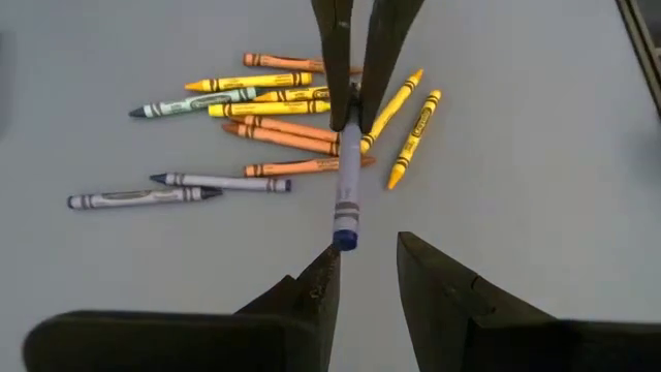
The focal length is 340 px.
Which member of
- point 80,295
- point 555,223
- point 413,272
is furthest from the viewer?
point 555,223

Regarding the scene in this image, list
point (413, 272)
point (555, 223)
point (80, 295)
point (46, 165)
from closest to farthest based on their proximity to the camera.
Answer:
point (413, 272) < point (80, 295) < point (46, 165) < point (555, 223)

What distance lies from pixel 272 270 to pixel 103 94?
0.573 ft

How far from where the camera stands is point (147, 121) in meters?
0.23

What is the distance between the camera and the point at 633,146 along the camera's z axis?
0.28 m

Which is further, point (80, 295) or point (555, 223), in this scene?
point (555, 223)

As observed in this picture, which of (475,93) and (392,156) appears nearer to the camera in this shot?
(392,156)

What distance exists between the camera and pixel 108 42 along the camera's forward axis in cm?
25.0

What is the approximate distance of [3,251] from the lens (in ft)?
0.65

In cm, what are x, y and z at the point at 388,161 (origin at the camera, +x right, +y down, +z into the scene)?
(4.0, -2.0, 24.5)

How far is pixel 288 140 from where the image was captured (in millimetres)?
236

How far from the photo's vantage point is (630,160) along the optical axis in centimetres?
27.1

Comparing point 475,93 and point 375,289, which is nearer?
point 375,289

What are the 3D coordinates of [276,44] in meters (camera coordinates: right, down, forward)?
(-0.046, -0.115, 0.266)

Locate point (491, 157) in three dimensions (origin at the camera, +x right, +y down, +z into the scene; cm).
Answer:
(12.1, -2.5, 25.6)

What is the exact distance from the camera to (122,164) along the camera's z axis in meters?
0.22

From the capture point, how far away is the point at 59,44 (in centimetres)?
24.5

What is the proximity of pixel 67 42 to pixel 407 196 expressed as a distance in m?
0.28

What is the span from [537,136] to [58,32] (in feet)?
1.24

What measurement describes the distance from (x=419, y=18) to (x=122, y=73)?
245mm

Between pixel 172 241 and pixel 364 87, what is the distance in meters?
0.15

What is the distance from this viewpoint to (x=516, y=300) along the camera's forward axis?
0.06m
